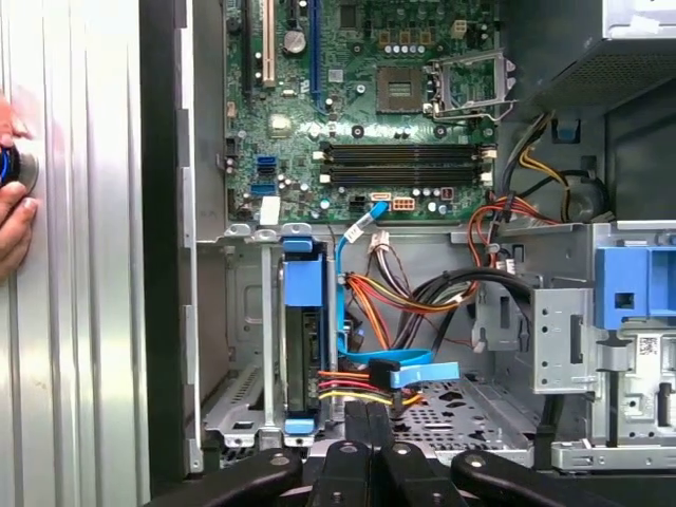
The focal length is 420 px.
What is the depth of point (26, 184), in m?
0.388
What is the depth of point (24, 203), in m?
0.385
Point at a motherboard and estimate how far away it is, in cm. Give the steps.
Pixel: (362, 102)
Edges: (225, 111), (499, 111)
Span in pixels = 499 − 225 = 274 px
Actual span ≈ 24.4 cm
Distance from the camera = focal length × actual span / span in pixels = 420 × 24.4 / 274 = 37.4 cm
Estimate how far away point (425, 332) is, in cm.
39.8
